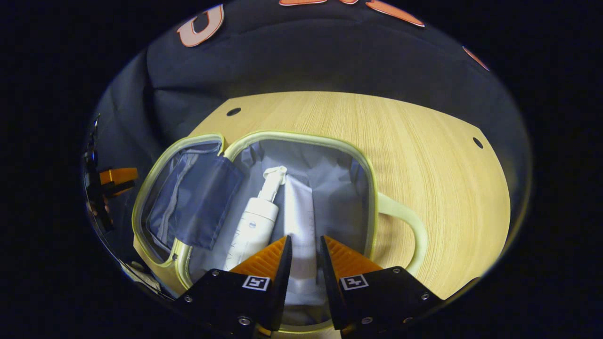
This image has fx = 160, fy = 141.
<question>Would you say point (272, 159) is behind the white pump bottle seen at (256, 221), depth-wise, from the camera's view?</question>
<answer>Yes.</answer>
<question>Give the depth of the small yellow-green suitcase seen at (301, 136) relative to the camera. Measure in centimeters.</question>
<answer>20.3 cm.</answer>
<question>The small yellow-green suitcase seen at (301, 136) to the white pump bottle seen at (256, 221), how far in centimeters?</question>
<answer>13.6 cm.</answer>
<question>What distance is the wooden table seen at (424, 141) from the camera at in centimeters?</question>
<answer>25.7 cm.</answer>
<question>How much farther from the camera is point (332, 178) than the pale tube seen at (301, 212) in centimeters?</question>
<answer>3.7 cm.</answer>
<question>Is point (292, 216) more distant from the camera than 20 cm?</question>
<answer>No.</answer>
<question>From where this photo was taken, how far away is point (207, 131) in centimeters?</question>
<answer>37.9 cm.</answer>
